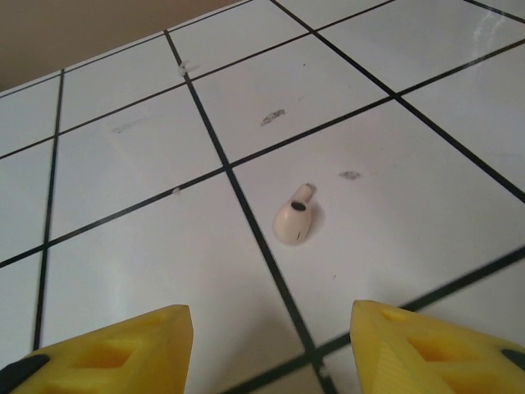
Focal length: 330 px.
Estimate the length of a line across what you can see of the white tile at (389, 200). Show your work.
Real span ≈ 9.5 cm
Edges: (275, 257), (470, 161)
Span in the image = √((470 − 275)² + (257 − 161)²) = 217 px
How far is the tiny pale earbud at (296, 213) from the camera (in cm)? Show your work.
Real span ≈ 1.3 cm
Edges: (281, 208), (311, 218)
Span in the image = √((311 − 281)² + (218 − 208)²) = 32 px
Depth = focal length × real span / span in the image = 330 × 1.3 / 32 = 13.4 cm
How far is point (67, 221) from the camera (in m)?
0.170
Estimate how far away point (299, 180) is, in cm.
15.5
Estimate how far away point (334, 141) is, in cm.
16.6
